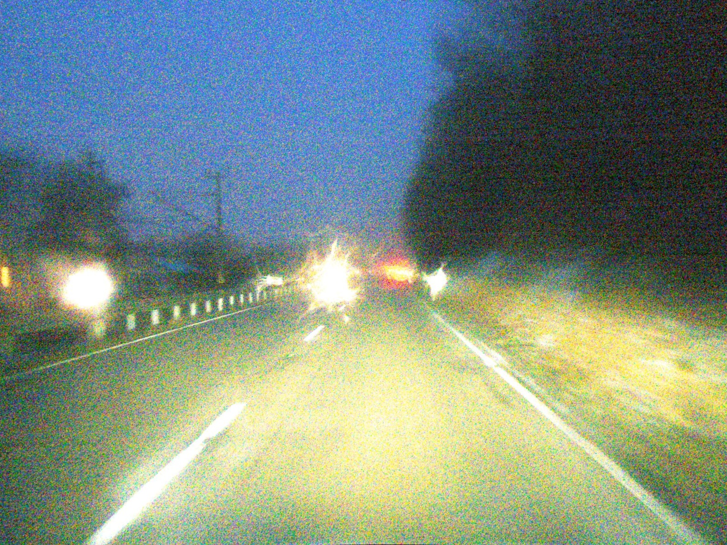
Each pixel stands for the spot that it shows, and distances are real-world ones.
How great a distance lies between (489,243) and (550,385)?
34.6 meters

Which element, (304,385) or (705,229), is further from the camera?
(705,229)

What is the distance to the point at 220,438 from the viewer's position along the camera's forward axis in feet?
23.1

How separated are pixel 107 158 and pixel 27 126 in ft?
5.49

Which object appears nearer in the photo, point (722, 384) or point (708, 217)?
point (722, 384)

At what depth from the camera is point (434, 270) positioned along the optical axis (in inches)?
1510

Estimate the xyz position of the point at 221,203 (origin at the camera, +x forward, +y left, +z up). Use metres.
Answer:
(39.22, 7.51, 3.49)

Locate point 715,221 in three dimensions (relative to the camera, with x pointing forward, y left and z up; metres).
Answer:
(12.42, -6.04, 0.83)

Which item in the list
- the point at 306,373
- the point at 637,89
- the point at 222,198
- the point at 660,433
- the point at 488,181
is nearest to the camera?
the point at 660,433

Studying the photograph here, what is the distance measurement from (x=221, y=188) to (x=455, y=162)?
15819 millimetres

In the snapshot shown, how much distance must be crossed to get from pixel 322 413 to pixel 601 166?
1684 centimetres

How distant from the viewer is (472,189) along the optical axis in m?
46.0

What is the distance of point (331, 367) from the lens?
38.7 feet

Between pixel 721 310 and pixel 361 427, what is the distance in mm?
4484

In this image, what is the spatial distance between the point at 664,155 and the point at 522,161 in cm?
1472

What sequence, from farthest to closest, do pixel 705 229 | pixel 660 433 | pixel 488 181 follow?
pixel 488 181, pixel 705 229, pixel 660 433

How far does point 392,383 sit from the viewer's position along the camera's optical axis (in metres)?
9.98

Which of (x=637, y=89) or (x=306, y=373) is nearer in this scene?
(x=306, y=373)

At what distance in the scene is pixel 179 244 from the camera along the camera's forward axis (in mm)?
16635

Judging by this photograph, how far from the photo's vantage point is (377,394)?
29.8 feet

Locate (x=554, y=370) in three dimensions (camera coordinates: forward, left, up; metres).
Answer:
(10.51, -2.76, -1.36)

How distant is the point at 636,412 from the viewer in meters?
7.22

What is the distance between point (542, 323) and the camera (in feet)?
50.1
